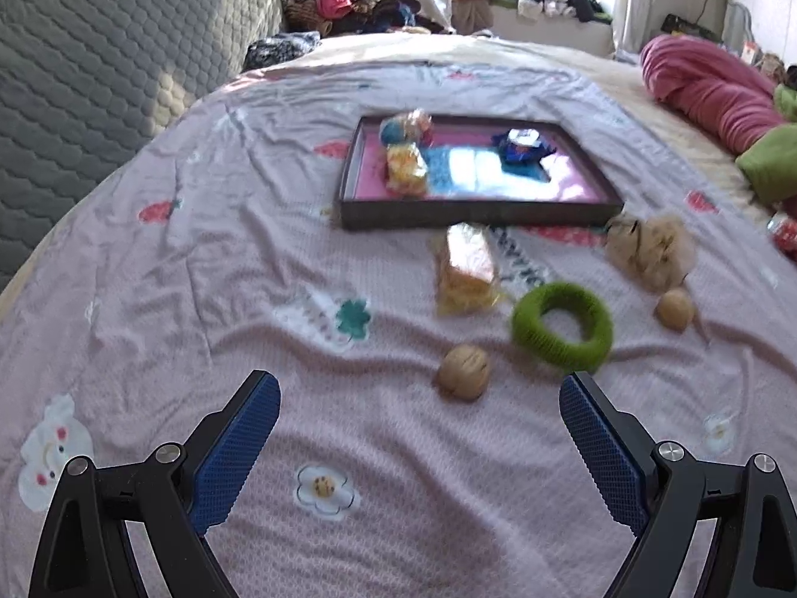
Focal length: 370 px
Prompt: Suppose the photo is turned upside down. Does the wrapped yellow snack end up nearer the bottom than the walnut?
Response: Yes.

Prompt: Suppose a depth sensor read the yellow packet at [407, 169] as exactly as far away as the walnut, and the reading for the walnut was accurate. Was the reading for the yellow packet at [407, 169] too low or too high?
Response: Too low.

